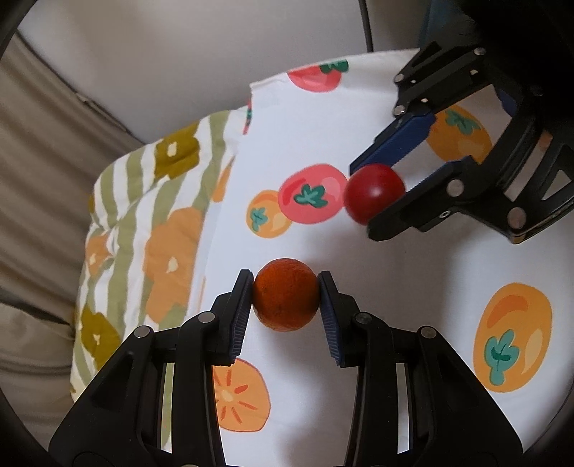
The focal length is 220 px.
Query: Estimate the camera's range to the small orange fruit near (286, 298). Give it in cm. (Use "missing" if it's out of view.)
Result: 10.0
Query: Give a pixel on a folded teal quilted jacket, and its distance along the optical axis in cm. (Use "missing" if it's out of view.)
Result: missing
Query: Depth reading at the surface at (340, 353) (cm)?
Result: 6.7
Query: Where in the image do you see a red fruit, and how far from the camera (in cm)? (Use "missing" if it's out of view.)
Result: (375, 192), 10.0 cm
Query: Locate a white cloth with one point. (Use "missing" if it's out of view.)
Result: (395, 287)
Query: Estimate how far from the lens the surface at (240, 182) is. Give it in cm.
Result: 22.9
